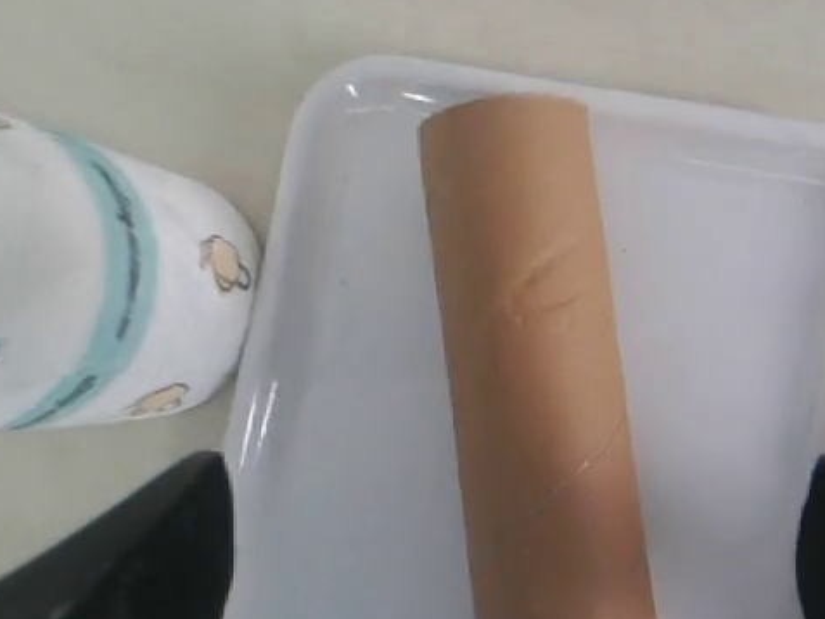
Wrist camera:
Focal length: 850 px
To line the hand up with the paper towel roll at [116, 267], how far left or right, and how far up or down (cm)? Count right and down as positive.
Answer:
-10.3, +0.0
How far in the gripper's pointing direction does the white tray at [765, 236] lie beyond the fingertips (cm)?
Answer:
14.4
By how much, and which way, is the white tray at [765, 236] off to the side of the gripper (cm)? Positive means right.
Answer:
+7.4
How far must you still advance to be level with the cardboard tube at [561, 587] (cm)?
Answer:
7.0
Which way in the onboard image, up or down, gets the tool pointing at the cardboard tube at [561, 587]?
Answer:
down
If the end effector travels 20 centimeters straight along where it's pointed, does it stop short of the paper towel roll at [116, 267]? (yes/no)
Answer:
No.
